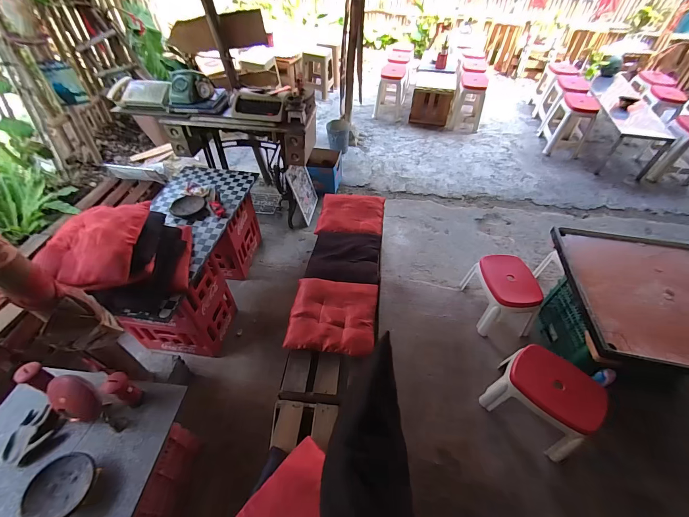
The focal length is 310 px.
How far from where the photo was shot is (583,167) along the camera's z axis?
2.203m

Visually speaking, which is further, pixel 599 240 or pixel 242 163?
pixel 242 163

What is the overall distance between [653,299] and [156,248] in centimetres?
194.7

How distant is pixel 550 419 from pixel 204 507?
1.299 meters

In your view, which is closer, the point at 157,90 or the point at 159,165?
the point at 157,90

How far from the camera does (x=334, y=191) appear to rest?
2.254 meters

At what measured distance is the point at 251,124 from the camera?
5.308 feet

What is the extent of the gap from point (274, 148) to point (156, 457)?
161.4cm

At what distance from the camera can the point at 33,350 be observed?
1.268 metres

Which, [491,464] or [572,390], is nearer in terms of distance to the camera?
[572,390]

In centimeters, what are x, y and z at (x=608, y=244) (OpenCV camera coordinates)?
(125.5, -6.9, 146.1)

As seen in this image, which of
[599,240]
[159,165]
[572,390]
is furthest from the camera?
[159,165]

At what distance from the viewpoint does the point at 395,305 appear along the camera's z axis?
5.537 ft

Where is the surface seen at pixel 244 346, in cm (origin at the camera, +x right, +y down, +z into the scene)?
(-50.0, 43.9, 154.0)

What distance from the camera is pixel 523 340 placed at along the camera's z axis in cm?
155.6

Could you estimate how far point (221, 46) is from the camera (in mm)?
1547

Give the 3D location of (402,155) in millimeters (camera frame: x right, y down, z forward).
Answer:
(475, -842, 2512)

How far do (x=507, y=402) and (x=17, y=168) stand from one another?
2.718 metres

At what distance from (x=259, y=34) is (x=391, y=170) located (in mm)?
1243

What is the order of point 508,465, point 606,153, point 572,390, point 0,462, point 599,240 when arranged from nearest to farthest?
point 0,462 → point 572,390 → point 508,465 → point 599,240 → point 606,153

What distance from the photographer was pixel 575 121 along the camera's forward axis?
2170 mm

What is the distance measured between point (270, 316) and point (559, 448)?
1.379 meters

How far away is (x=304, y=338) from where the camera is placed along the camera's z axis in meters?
1.181
